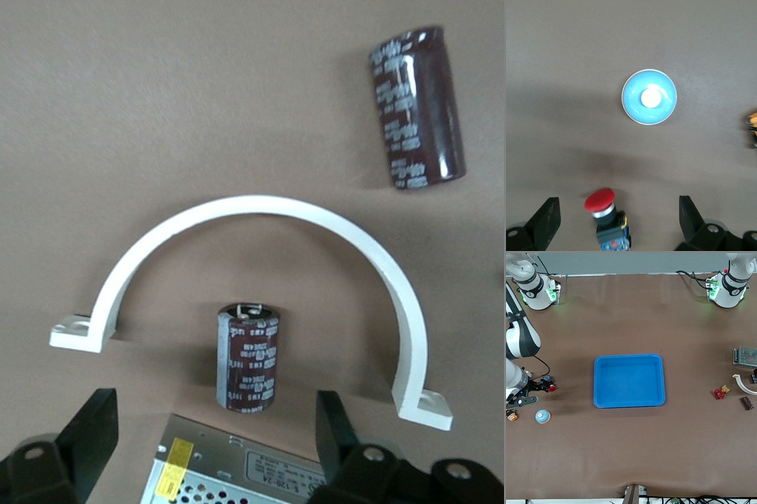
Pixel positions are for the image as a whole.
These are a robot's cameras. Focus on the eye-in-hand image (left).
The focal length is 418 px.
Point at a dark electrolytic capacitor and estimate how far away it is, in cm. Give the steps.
Position in the image: (249, 358)
Edge pixels: (248, 303), (248, 413)
Span in the image = 413 - 303 = 110 px
Real span: about 5.2 cm
Distance = focal length * real span / span in the image = 418 * 5.2 / 110 = 19.8 cm
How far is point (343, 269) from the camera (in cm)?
20.9
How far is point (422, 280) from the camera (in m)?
0.209
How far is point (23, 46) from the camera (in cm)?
19.5
